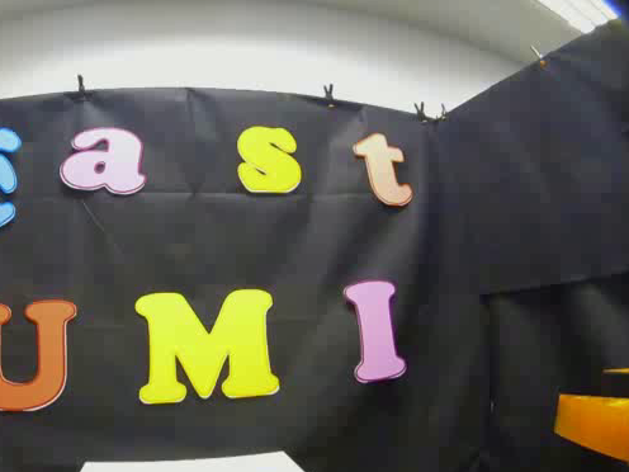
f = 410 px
Input: how far away is the spot at pixel (479, 229) from the camera in this shot
Measure in cm.
Output: 115.7 cm
Input: What depth does the camera see the spot at pixel (4, 347) at, in cm?
Output: 64.6 cm
Input: Is the spot at pixel (150, 256) nearer to the point the photo was taken from than the spot at pixel (356, 175)? Yes or no?
Output: Yes
Input: Depth check: is the spot at pixel (313, 42) in front of the spot at pixel (411, 262) from the camera's point of view? Yes or no?
Output: No
Input: Tell me how far into the scene the spot at pixel (416, 340) sits, measured from the camera. Measure in cm.
Output: 106.6 cm
Input: Estimate the real-world distance between the spot at pixel (479, 229) and the spot at pixel (4, 347). Measure in cm.
Output: 130.7 cm
Input: Distance between the spot at pixel (313, 42) and the spot at pixel (411, 262) please
Measure in cm.
Output: 101.3 cm
